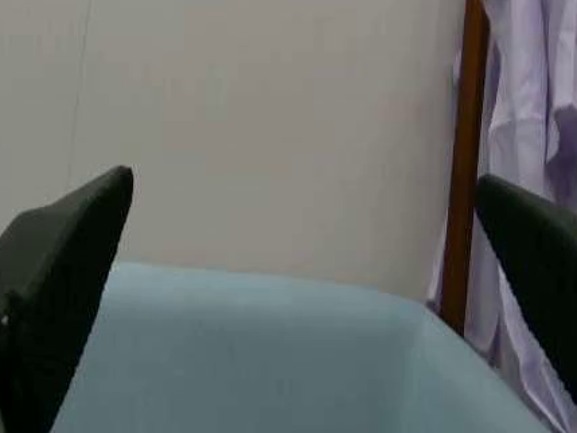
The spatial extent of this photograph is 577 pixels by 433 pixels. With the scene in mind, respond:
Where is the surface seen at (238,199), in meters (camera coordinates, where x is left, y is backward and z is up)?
(0.084, -0.721, 0.022)

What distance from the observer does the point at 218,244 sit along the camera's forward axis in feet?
2.327

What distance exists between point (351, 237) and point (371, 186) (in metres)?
0.088

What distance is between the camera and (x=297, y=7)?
29.67 inches

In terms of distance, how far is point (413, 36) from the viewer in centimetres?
90.3

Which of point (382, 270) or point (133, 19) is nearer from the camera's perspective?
point (133, 19)

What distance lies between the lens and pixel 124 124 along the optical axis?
0.617m

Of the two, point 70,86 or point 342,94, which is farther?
point 342,94

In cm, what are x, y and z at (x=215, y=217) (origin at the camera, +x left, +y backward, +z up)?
(11.9, -70.3, 0.0)

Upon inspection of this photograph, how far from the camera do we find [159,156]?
64.8cm

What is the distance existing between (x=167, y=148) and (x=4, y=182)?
21.9cm

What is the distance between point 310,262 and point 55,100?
0.459m

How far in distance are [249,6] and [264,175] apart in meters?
0.213

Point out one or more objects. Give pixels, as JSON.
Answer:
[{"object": "shirt", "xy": [546, 66]}]

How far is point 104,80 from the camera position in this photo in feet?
1.963

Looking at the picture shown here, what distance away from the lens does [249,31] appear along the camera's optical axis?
0.709 m

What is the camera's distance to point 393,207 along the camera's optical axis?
892 mm
